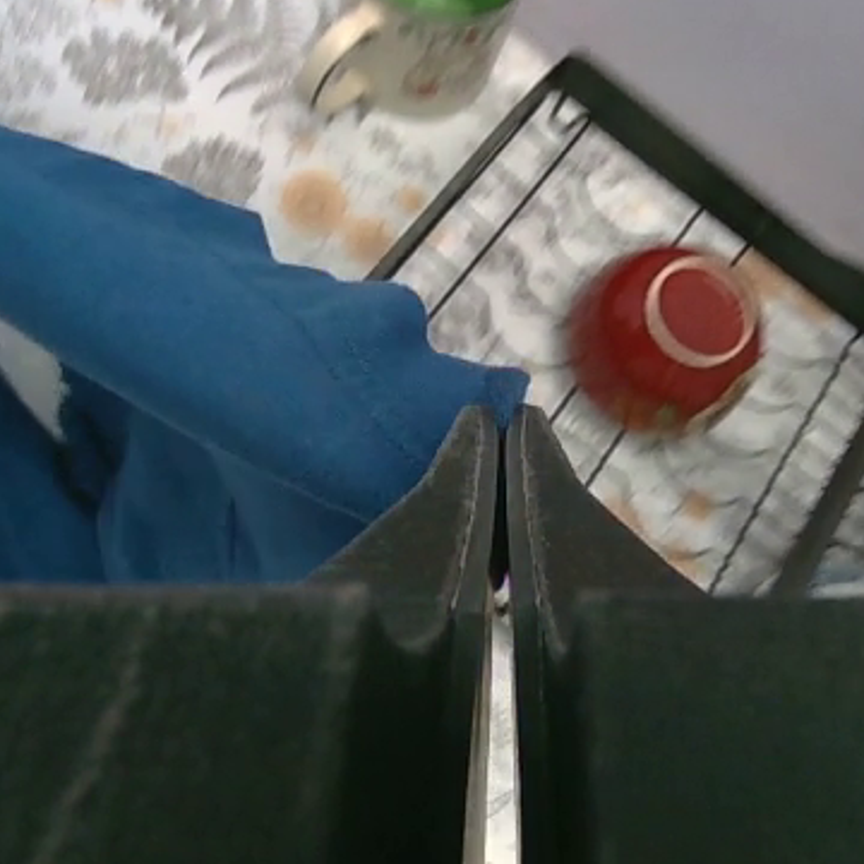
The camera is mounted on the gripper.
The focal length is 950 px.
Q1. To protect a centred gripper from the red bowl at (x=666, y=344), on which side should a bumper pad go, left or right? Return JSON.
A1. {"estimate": "right"}

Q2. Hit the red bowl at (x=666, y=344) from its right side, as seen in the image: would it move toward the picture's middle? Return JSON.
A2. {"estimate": "yes"}

